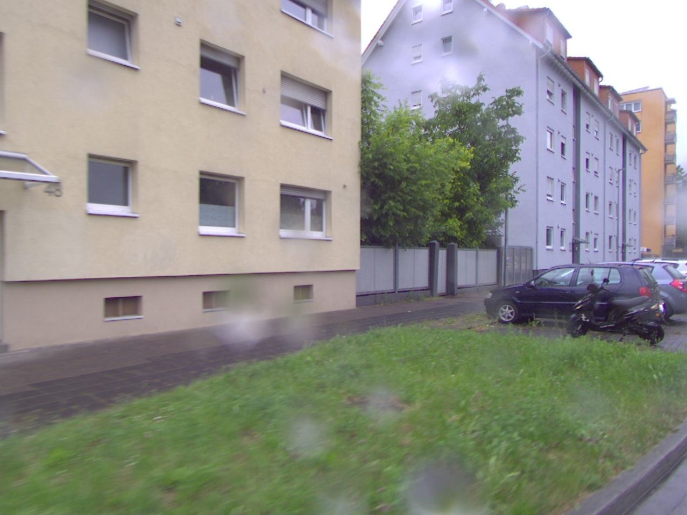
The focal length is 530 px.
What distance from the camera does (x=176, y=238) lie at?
1021cm

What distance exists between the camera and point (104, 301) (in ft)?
29.9

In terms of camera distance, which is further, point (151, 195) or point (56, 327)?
point (151, 195)

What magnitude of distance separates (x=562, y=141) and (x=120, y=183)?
2982 centimetres

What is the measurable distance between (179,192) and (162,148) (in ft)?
2.89

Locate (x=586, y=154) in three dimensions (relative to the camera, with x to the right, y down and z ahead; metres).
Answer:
(16.47, -6.80, 38.50)

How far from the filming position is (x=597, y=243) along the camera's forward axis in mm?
40985

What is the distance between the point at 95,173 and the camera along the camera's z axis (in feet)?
29.4

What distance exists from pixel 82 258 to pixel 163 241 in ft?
5.55

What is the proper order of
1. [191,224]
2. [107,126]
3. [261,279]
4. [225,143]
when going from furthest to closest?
[261,279]
[225,143]
[191,224]
[107,126]

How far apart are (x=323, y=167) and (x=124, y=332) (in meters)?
6.86

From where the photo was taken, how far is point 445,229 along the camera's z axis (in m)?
23.1

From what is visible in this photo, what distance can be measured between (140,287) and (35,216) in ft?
7.59

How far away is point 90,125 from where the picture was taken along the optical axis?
8713mm

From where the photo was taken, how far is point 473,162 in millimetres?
23105

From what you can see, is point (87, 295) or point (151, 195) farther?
point (151, 195)

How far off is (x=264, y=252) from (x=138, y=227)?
3.42 metres

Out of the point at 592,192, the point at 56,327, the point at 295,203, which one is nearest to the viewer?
the point at 56,327

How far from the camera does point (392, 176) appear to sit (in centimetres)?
1652

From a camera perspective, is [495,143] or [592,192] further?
[592,192]

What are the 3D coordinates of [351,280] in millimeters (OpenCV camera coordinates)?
(200, 628, 15413)

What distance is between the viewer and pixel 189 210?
10453mm

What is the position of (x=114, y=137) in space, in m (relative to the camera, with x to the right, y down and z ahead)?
(-4.06, -2.06, 9.08)
